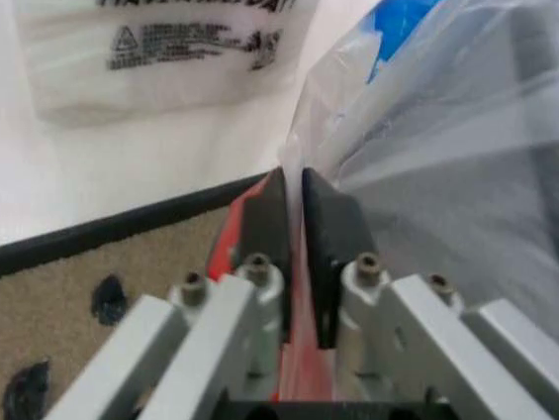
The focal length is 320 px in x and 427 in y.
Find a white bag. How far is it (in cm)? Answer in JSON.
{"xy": [131, 31], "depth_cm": 28.7}
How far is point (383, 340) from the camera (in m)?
0.083
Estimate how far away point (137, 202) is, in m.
0.494
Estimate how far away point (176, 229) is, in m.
0.558
